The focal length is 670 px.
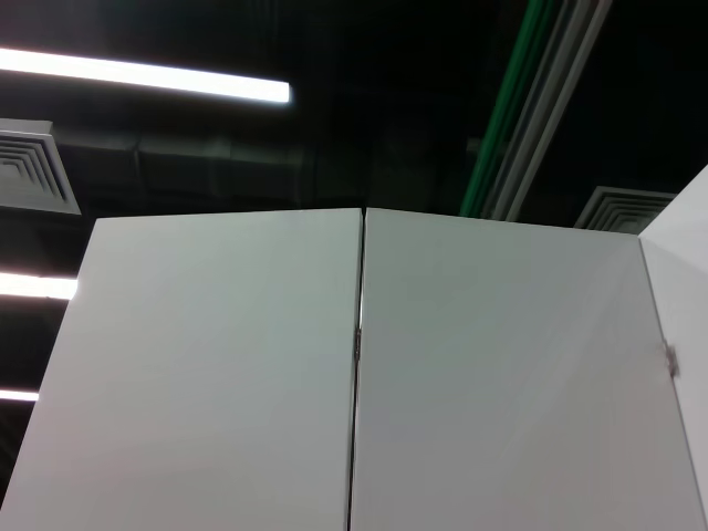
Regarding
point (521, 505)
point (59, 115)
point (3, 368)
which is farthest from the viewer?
point (3, 368)

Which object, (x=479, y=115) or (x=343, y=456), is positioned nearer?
(x=343, y=456)

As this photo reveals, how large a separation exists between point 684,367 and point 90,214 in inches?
127.76

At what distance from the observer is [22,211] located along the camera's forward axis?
3.51 metres

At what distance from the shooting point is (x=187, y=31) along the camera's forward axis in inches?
108.69

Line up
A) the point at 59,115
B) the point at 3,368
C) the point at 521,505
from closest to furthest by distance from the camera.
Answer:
the point at 521,505 → the point at 59,115 → the point at 3,368

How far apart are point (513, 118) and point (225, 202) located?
1504 millimetres

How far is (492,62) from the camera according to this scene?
2860 mm

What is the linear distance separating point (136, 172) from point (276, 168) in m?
0.68

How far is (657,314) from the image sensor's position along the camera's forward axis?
94.0cm

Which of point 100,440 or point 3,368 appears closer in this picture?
point 100,440

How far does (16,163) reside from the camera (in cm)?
316.2

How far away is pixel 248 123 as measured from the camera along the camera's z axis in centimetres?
310.0

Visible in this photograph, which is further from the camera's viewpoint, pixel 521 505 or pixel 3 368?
pixel 3 368

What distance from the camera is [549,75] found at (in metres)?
2.65

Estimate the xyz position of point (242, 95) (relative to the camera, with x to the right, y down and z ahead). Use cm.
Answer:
(-52.4, -75.9, 297.3)

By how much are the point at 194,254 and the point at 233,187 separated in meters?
2.50

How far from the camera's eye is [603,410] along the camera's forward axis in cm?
85.2

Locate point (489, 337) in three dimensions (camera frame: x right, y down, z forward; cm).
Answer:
(17.1, 9.5, 89.8)

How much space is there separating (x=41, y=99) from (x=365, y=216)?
2.53 m

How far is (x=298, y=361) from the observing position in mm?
866

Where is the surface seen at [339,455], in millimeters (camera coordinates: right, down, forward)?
(-27, 224, 800)

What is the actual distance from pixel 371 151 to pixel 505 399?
98.23 inches
